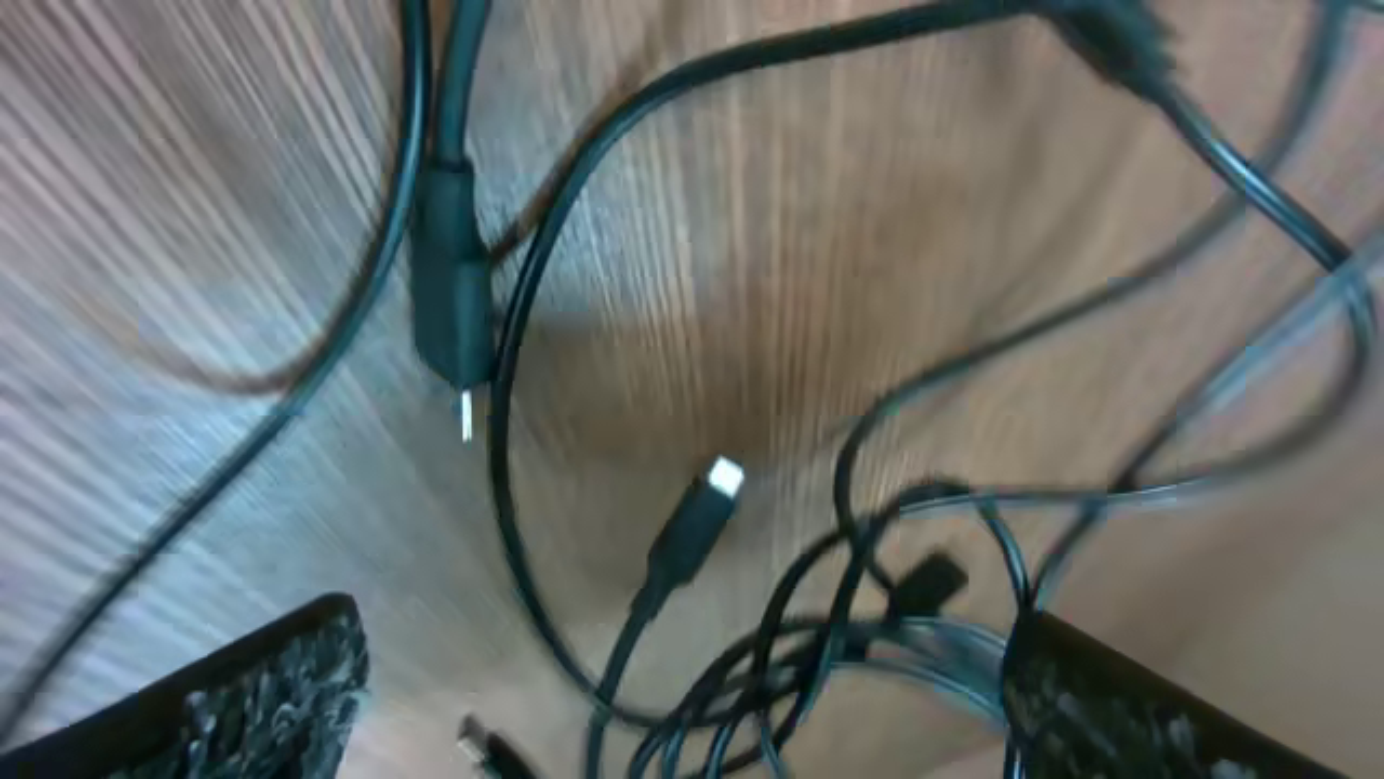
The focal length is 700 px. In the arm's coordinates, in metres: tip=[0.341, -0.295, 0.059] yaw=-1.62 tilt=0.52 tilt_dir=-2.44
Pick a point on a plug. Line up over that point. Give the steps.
Plug: pixel (448, 282)
Where the gripper would land: (564, 321)
Gap right in the picture ≈ -0.018 m
Gap up in the picture ≈ 0.020 m
Picture right, in the arm's axes = (cos(yaw), sin(yaw)) = (cos(-1.62), sin(-1.62)) = (-0.049, -0.999)
Picture up, in the arm's axes = (-sin(yaw), cos(yaw)) = (0.999, -0.049)
Move = gap right · picture right + gap up · picture up = -0.018 · (-0.049, -0.999) + 0.020 · (0.999, -0.049) = (0.021, 0.017) m
Goal = tip + move = (0.341, -0.295) + (0.021, 0.017) = (0.362, -0.278) m
Length of the move = √(0.021² + 0.017²) = 0.027 m
Lined up before moving (within 0.02 m)? 0.027 ≥ 0.02, so no
